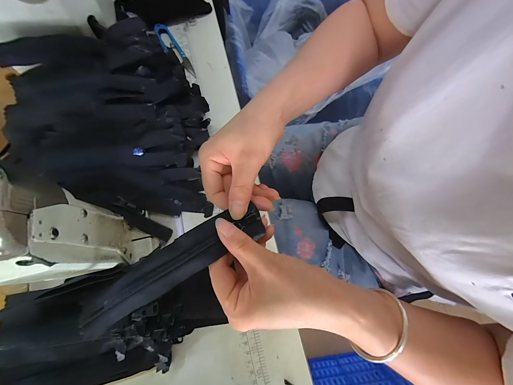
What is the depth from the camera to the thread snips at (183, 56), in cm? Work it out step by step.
Edges: (158, 23), (195, 78)
Real size across the line of sight ≈ 10.7 cm
Apparent size = √((195 − 158)² + (78 − 23)²) = 66 px
Focal length ≈ 220 px
Distance from the camera = focal length × real size / apparent size = 220 × 10.7 / 66 = 35.7 cm
